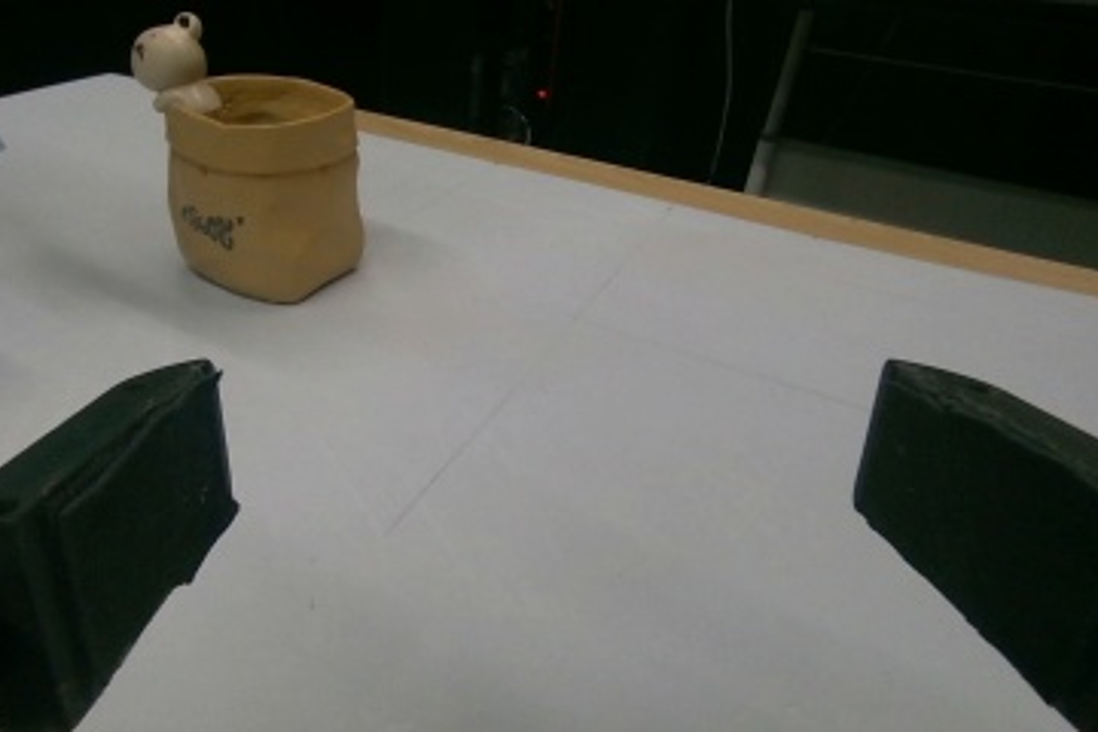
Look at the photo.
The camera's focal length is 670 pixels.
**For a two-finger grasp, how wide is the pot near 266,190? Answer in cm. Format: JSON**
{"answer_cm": 7.8}

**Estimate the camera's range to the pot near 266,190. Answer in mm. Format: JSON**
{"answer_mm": 255}

